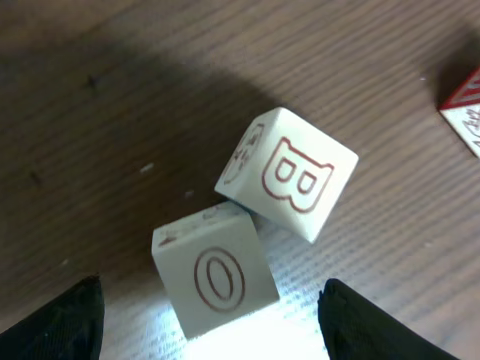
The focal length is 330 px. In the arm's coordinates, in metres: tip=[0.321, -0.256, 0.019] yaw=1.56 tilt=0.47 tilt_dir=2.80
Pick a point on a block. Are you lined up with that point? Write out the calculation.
Block: at (213, 269)
Where the gripper would land: (209, 295)
Offset right in the image ≈ 0.001 m
Offset up in the image ≈ 0.008 m
Image right, in the arm's axes = (cos(yaw), sin(yaw)) = (cos(1.56), sin(1.56)) = (0.011, 1.000)
Image up, in the arm's axes = (-sin(yaw), cos(yaw)) = (-1.000, 0.011)
Move = offset right × image right + offset up × image up = 0.001 × (0.011, 1.000) + 0.008 × (-1.000, 0.011) = (-0.008, 0.001) m
Target = tip + move = (0.321, -0.256) + (-0.008, 0.001) = (0.313, -0.255) m
Distance to move = √((-0.008)² + 0.001²) = 0.008 m
Lined up (within 0.02 m)? 0.008 < 0.02, so yes
